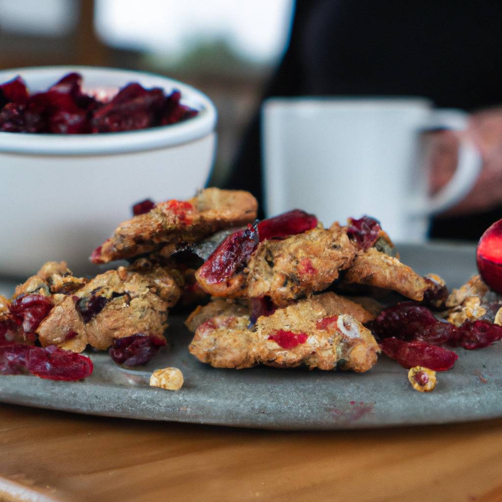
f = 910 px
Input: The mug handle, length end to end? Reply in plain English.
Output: 5.4 cm or so.
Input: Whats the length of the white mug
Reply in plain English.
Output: It's about 12.3 cm long.
